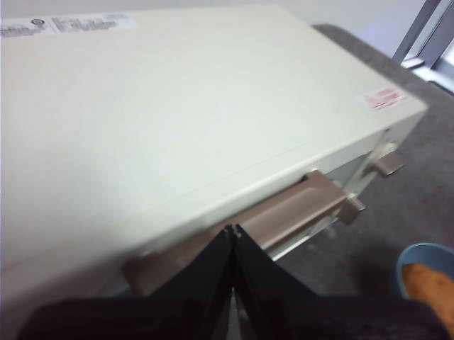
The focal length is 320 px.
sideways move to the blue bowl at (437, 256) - Right by 242 mm
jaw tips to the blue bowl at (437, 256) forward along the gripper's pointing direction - 218 mm
